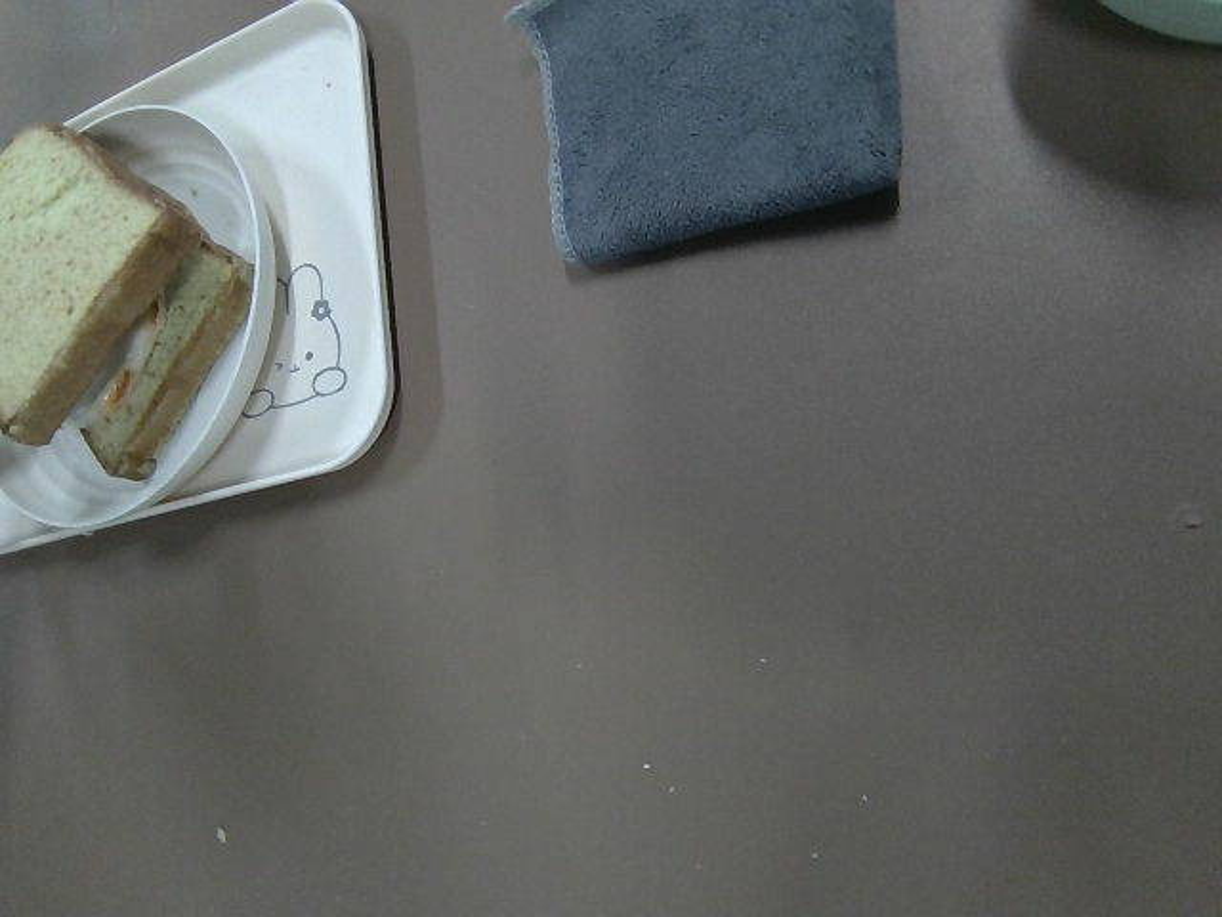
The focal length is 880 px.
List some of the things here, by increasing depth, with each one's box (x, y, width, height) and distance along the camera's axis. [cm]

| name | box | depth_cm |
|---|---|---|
| gray cloth | [508, 0, 393, 264] | 31.9 |
| bread slice | [0, 124, 202, 321] | 38.3 |
| bread slice | [82, 239, 170, 241] | 39.5 |
| white tray | [0, 0, 393, 554] | 41.7 |

